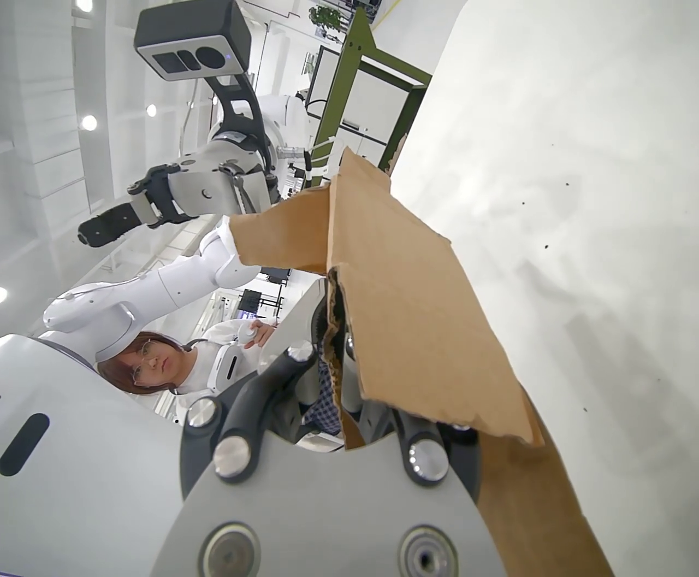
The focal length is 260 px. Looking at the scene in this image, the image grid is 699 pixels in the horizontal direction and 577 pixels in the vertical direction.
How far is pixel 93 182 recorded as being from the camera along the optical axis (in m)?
3.730

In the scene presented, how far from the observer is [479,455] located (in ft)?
0.199

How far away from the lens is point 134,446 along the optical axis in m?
0.329

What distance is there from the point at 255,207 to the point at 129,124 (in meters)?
5.359

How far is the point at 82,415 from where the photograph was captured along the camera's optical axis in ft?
1.004

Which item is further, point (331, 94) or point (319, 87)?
point (319, 87)

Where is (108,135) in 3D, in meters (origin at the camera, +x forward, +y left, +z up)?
(3.547, 3.312, 1.982)

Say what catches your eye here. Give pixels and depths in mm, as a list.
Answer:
- cardboard (409, 306): 87 mm

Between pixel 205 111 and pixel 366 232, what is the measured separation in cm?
706.5

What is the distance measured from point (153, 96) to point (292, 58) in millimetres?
2851

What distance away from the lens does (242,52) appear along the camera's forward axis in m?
0.162

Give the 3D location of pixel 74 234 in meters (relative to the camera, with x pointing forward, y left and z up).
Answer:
(3.554, 3.817, 0.558)

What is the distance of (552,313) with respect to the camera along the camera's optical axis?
192mm

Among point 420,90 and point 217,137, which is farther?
point 420,90

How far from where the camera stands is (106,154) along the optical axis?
3613mm

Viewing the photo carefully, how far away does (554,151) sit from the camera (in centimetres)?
21.4

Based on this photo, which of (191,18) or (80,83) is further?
(80,83)

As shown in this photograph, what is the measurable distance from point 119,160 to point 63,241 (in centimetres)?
145.4
